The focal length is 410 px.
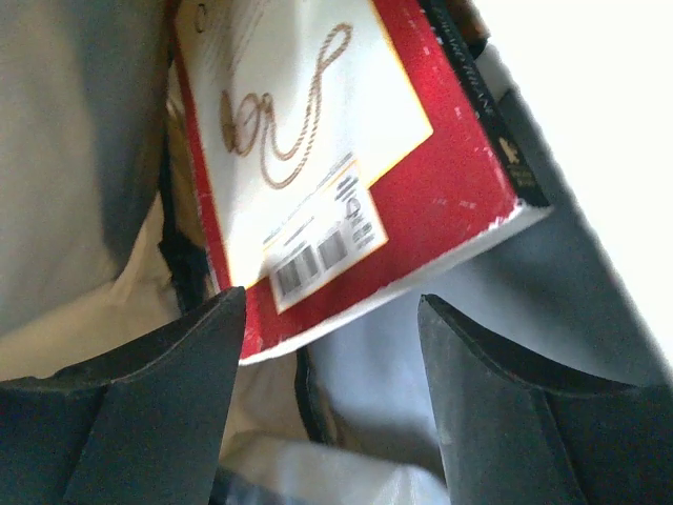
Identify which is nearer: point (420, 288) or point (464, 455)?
point (464, 455)

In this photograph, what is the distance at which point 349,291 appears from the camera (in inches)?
4.96

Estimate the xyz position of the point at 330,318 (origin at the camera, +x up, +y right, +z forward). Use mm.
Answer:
(-21, -2, 133)

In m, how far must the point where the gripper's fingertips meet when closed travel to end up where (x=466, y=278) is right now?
0.057

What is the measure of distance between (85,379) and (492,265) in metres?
0.134

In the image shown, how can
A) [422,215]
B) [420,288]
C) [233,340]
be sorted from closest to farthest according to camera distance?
[422,215] < [233,340] < [420,288]

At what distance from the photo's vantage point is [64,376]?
2.87 inches

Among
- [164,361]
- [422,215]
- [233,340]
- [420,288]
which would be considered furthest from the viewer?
[420,288]

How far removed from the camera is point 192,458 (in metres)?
0.098

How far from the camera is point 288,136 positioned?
0.145 m

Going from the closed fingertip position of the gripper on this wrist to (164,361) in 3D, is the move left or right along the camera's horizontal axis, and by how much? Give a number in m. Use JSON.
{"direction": "left", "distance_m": 0.032}

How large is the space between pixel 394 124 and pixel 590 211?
67mm

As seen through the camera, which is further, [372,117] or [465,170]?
[372,117]

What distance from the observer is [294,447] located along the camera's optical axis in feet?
0.690

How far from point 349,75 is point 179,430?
10.4 centimetres

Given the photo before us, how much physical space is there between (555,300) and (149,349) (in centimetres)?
12.3

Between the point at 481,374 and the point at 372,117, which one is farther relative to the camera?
the point at 372,117

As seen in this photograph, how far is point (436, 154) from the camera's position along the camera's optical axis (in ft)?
0.333

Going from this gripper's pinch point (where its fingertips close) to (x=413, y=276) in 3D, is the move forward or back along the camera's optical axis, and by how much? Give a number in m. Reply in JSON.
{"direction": "back", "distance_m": 0.040}

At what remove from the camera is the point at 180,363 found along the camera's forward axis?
89mm

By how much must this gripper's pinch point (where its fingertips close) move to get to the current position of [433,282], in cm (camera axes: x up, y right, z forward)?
(0.5, 4.5, 3.1)

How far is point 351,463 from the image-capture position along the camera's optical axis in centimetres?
18.4

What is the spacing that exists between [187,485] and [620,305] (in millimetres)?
127

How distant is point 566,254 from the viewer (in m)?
0.132

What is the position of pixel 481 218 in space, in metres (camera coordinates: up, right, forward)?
(0.008, 0.032, 0.093)

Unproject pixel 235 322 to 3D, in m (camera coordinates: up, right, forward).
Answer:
(-0.023, -0.034, 0.136)
